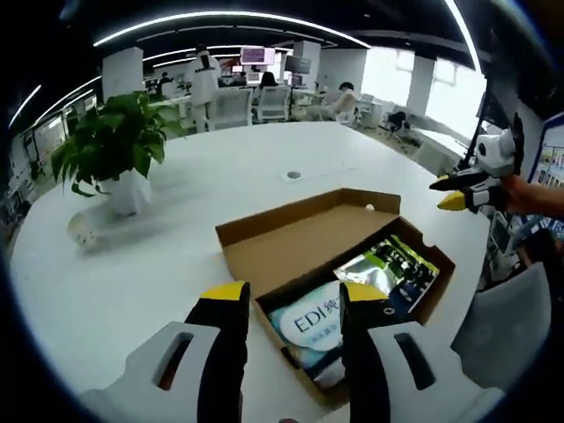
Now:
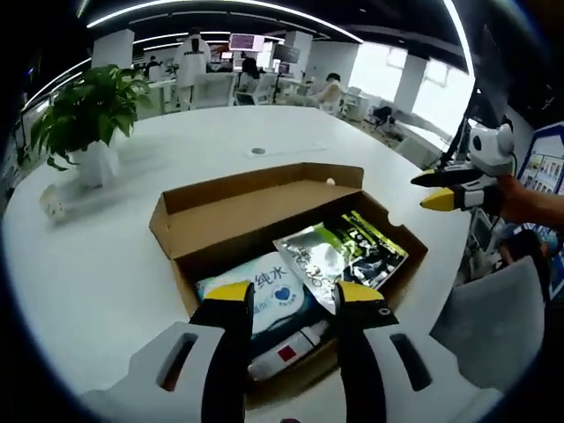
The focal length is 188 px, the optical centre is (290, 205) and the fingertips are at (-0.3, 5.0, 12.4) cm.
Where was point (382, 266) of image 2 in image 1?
[420, 283]
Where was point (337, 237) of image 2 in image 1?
[383, 261]
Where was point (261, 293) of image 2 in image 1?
[331, 317]
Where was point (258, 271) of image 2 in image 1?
[326, 298]
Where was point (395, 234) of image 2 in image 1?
[428, 254]
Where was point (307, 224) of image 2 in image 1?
[359, 252]
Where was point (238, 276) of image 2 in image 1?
[309, 303]
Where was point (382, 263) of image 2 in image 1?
[420, 280]
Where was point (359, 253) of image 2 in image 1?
[401, 274]
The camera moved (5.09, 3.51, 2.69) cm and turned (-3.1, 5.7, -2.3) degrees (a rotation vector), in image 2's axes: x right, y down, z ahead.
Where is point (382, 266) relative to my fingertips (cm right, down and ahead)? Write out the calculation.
In image 1: (420, 283)
Lens distortion: too large to triangulate
Estimated depth: about 21.3 cm
Right of the camera: about 11.9 cm
Down from the camera: about 8.0 cm
Offset = (right, down, depth) - fingertips = (11.9, 8.0, 21.3) - (-0.3, 5.0, 12.4) = (12.2, 3.0, 8.9) cm
Would closing now pinch that exact spot? no
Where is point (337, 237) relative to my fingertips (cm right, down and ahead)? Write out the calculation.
In image 1: (383, 261)
Lens distortion: too large to triangulate
Estimated depth: about 24.1 cm
Right of the camera: about 6.2 cm
Down from the camera: about 4.3 cm
Offset = (right, down, depth) - fingertips = (6.2, 4.3, 24.1) - (-0.3, 5.0, 12.4) = (6.5, -0.7, 11.7) cm
Would closing now pinch that exact spot? no
